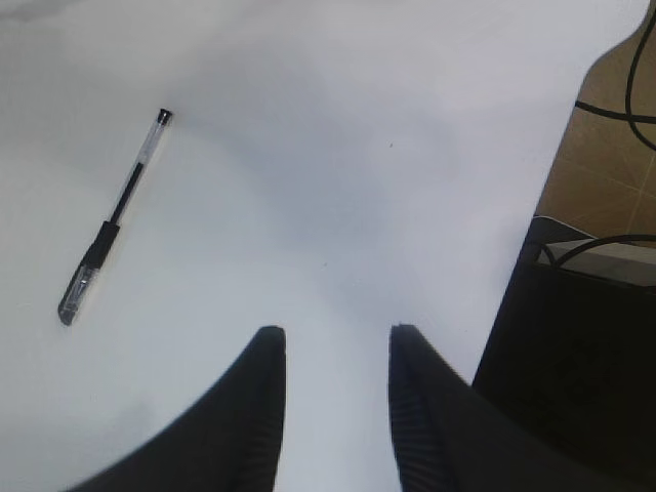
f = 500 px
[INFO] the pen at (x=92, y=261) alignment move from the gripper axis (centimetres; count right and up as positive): [-15, -6]
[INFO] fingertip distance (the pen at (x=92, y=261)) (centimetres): 25
